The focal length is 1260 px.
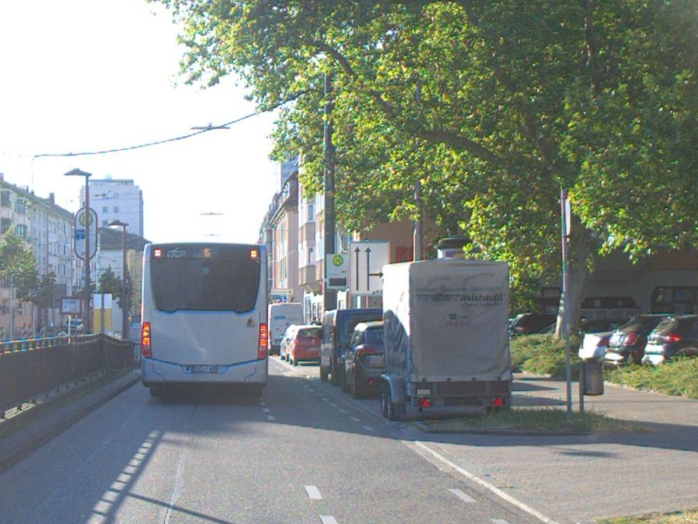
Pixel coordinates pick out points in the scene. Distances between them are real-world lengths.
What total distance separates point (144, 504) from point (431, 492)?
2.86m

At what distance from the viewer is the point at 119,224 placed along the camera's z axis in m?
39.6

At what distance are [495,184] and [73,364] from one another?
56.4 ft

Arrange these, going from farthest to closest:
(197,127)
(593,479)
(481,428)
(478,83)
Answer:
1. (197,127)
2. (478,83)
3. (481,428)
4. (593,479)

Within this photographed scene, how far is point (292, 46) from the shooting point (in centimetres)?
3438

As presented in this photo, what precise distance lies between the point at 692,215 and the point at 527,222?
407 inches

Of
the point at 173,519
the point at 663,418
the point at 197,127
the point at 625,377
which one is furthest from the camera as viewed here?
the point at 197,127

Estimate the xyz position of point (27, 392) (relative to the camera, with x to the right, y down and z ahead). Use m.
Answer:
(-4.65, 1.79, 17.93)

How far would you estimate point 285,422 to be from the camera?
20.4 meters

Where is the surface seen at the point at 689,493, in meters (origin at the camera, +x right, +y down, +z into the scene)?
(3.07, 2.00, 11.74)

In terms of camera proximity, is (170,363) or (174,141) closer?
(170,363)

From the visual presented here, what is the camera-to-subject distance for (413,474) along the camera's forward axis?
44.4ft

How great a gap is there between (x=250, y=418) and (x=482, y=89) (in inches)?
626

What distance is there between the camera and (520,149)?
37.0 meters

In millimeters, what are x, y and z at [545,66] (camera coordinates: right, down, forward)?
(5192, -4952, 34680)

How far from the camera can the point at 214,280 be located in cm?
2434

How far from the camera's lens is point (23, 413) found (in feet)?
55.4

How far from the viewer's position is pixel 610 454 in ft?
49.9

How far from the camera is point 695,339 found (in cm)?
3002

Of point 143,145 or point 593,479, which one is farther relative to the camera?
point 143,145

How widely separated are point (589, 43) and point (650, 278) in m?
31.4

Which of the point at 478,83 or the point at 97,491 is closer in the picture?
the point at 97,491

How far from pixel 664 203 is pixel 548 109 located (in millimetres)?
7984
